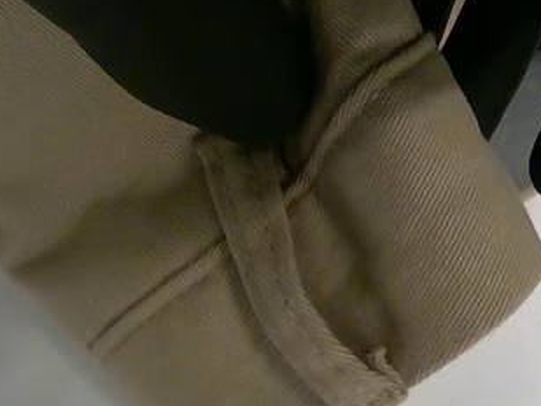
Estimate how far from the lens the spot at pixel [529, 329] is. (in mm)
The depth is 202 mm.
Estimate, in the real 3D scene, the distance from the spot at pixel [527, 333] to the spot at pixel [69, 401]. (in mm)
It comes to 131 mm.
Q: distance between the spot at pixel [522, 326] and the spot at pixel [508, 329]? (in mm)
6 mm or so.
